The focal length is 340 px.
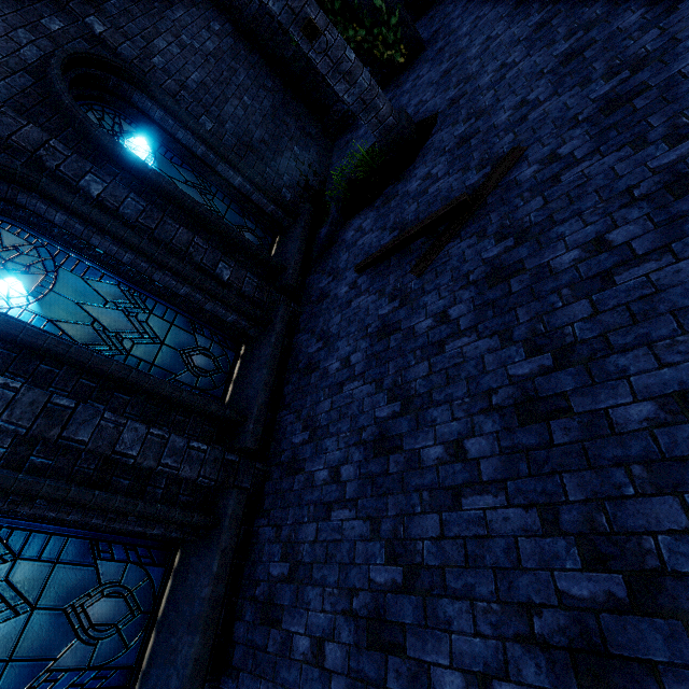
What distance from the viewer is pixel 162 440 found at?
4.00 metres

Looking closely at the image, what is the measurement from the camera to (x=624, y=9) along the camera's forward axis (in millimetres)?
4117

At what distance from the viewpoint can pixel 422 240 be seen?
4.82m

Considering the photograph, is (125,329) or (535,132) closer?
(535,132)

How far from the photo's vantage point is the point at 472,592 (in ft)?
7.82

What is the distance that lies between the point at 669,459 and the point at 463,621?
1.66 metres

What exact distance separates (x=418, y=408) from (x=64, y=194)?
472 cm

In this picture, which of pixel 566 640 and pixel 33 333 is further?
pixel 33 333

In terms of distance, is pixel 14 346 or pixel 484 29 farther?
pixel 484 29

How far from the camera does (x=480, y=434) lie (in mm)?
2883

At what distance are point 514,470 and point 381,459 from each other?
1310 millimetres

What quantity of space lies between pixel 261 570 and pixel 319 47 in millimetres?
7437

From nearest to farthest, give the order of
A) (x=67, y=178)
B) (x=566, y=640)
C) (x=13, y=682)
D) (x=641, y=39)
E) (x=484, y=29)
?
(x=566, y=640) → (x=13, y=682) → (x=641, y=39) → (x=67, y=178) → (x=484, y=29)

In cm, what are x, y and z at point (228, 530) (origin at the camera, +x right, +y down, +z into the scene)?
(-130, 208, 387)

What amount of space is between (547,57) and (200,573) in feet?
25.7

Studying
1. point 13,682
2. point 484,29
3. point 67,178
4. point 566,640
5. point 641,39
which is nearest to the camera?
point 566,640

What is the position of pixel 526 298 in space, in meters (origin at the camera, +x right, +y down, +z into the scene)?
(1.69, -0.42, 3.19)

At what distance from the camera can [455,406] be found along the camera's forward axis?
3.18 meters

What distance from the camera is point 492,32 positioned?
6.41 meters

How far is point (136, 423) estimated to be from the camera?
12.7ft

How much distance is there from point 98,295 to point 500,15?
28.1 feet

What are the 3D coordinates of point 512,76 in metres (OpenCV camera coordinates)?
(2.53, -4.02, 5.18)

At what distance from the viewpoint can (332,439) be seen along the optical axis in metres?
4.19
